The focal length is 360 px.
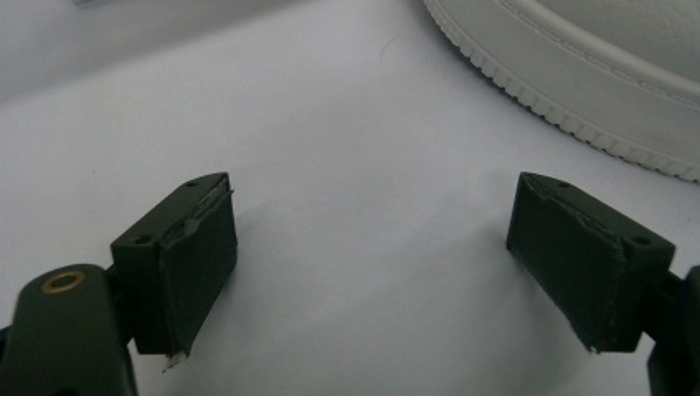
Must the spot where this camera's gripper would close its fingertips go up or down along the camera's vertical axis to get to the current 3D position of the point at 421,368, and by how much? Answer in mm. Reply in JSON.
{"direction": "down", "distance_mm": 42}

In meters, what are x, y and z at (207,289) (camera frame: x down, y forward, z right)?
(0.020, 0.078, -0.031)

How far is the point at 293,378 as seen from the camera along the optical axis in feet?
0.299

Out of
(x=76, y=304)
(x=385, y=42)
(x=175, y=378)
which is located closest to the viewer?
(x=76, y=304)

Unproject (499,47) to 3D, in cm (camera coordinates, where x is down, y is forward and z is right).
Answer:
(-5.0, 11.9, 5.0)

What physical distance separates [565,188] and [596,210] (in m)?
0.010

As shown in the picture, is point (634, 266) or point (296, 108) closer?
point (634, 266)

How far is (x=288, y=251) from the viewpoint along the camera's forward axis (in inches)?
4.15

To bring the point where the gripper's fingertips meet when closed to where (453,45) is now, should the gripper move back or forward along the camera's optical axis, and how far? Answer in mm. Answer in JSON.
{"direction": "forward", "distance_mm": 29}

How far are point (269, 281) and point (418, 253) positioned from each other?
0.143 ft

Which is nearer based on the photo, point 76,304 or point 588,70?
point 76,304

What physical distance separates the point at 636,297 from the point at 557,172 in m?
0.062

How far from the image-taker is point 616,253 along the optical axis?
6.3cm

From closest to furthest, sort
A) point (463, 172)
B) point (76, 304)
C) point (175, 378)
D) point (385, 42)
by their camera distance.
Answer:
point (76, 304)
point (175, 378)
point (463, 172)
point (385, 42)

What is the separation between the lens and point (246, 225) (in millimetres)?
109

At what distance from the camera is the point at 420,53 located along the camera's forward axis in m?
0.139

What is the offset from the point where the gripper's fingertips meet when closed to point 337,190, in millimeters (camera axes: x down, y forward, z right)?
(-4, 2, -14)

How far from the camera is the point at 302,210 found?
111 millimetres

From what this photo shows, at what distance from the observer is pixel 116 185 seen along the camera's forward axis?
0.114 metres

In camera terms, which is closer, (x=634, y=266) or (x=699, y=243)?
(x=634, y=266)

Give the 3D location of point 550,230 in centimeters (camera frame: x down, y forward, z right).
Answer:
(0.7, 7.9, 4.4)

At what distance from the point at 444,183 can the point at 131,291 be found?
0.292ft

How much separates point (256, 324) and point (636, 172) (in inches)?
5.07

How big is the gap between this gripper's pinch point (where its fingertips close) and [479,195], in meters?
0.031

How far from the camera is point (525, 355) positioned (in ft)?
0.308

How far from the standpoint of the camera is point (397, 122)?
0.410 ft
